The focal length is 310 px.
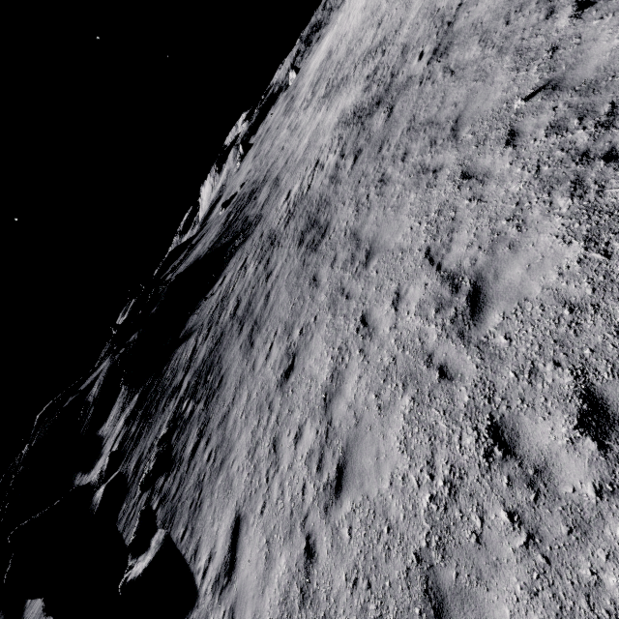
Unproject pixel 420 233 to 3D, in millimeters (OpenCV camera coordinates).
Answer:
(2720, -1865, 7602)

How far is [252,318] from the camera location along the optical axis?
1457cm

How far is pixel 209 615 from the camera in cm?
720

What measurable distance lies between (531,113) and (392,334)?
5.41m

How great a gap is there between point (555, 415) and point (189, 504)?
11247mm

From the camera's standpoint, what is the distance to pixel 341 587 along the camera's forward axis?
4.91 metres

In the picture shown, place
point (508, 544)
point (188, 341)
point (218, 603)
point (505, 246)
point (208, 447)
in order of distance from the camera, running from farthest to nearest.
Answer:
point (188, 341) → point (208, 447) → point (218, 603) → point (505, 246) → point (508, 544)

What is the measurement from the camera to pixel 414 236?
7734 millimetres

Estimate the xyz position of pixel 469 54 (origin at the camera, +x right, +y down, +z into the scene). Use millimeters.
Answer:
(5071, -8074, 9805)

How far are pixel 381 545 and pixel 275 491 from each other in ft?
11.1

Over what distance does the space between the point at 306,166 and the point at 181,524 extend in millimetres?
20842

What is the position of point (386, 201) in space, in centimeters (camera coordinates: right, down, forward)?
(242, -340, 976)

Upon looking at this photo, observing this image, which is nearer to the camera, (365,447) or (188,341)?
(365,447)

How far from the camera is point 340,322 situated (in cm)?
858

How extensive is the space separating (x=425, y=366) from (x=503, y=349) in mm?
1350

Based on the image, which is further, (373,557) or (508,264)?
(508,264)

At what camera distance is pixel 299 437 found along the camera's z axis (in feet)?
25.1

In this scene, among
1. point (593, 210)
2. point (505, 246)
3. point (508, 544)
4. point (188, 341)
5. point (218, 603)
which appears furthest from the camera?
point (188, 341)

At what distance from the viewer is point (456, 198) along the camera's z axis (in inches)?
280

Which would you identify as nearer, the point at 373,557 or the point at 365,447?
the point at 373,557

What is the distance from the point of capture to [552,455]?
3.60 meters

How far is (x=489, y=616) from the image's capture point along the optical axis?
3.39 m

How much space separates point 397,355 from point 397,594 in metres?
3.66
